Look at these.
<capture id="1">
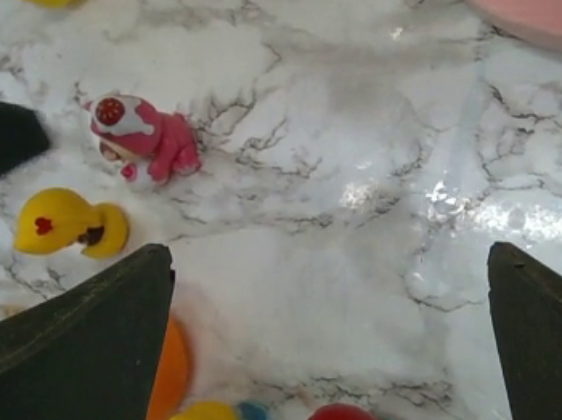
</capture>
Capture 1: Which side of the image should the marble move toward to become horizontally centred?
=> left
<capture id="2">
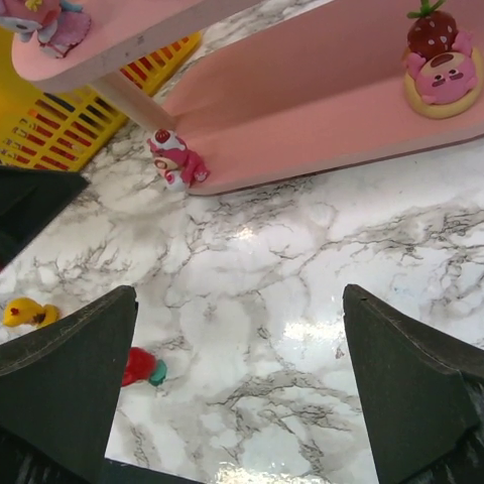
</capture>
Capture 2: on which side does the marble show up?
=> right
